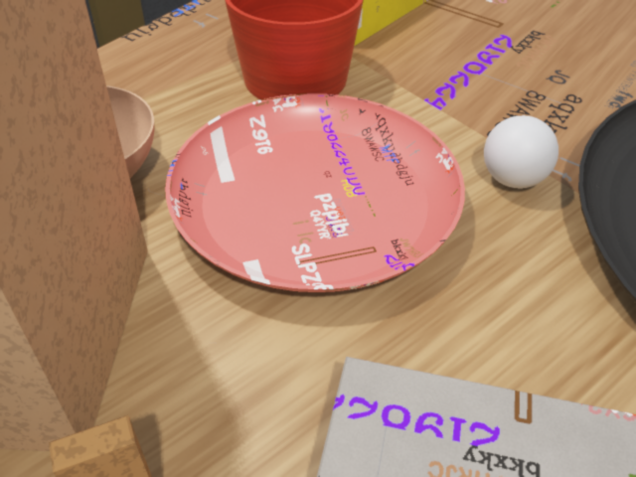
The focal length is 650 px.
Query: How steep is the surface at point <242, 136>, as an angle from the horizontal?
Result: Approximately 36°
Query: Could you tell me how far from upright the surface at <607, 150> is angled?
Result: Approximately 62°
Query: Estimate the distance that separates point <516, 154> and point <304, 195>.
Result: Approximately 12 cm
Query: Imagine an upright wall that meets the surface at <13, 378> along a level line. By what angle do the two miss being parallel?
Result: Approximately 0°
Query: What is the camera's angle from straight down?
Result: Approximately 45°
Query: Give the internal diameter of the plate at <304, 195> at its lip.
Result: Approximately 15 cm
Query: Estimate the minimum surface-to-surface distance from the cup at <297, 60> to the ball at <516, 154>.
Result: Approximately 11 cm
